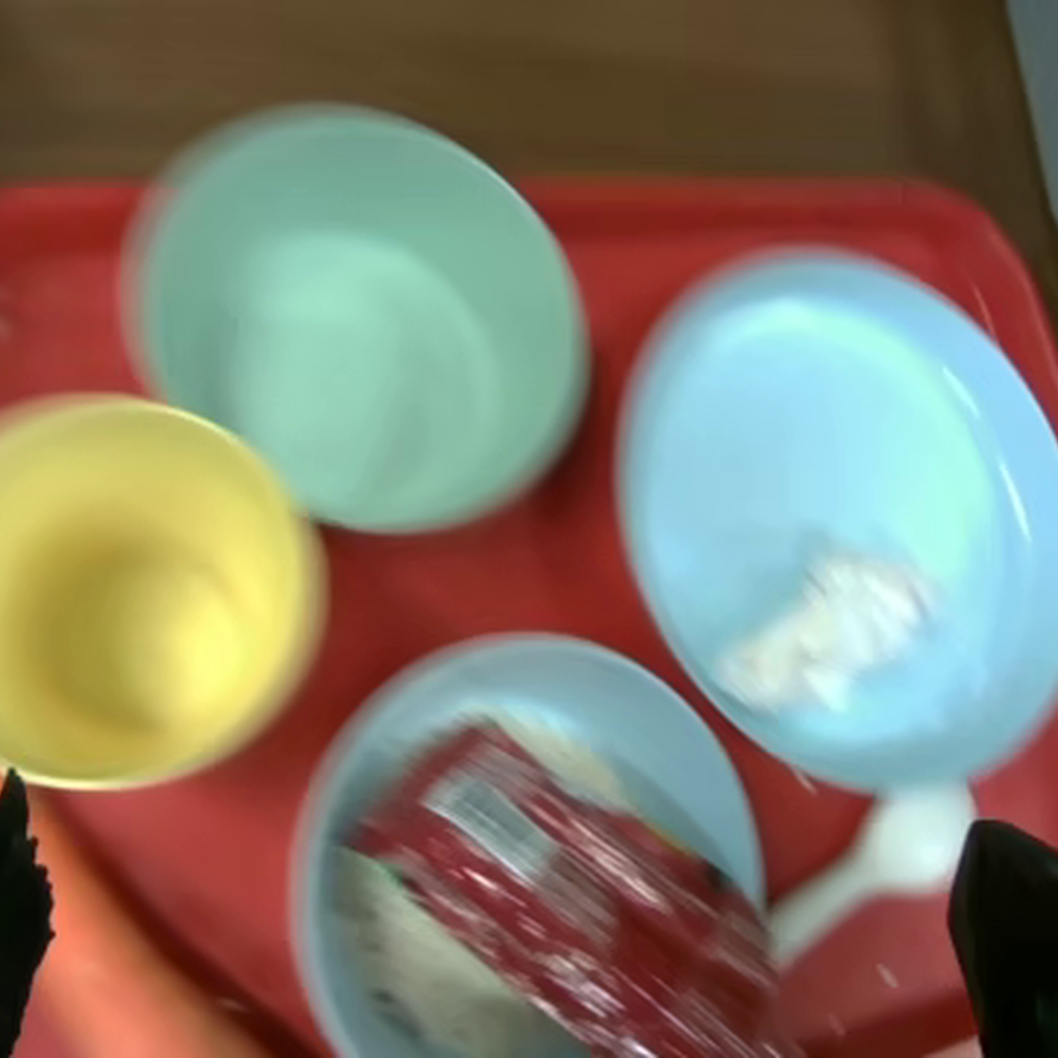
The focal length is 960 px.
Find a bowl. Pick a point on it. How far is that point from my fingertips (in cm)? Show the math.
Where the fingertips would meet: pixel (488, 871), depth ≈ 9.5 cm
Bowl: pixel (357, 307), depth ≈ 30.2 cm
Ahead = object depth - fingertip depth = 30.2 - 9.5 = 20.7 cm
Right of the fingertips ≈ -4.4 cm
Down from the fingertips ≈ -10.5 cm
Distance = √(ahead² + right² + down²) = √(20.7² + (-4.4)² + (-10.5)²) = 23.6 cm
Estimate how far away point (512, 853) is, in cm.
24.5
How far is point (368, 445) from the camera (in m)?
0.29
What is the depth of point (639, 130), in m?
0.36
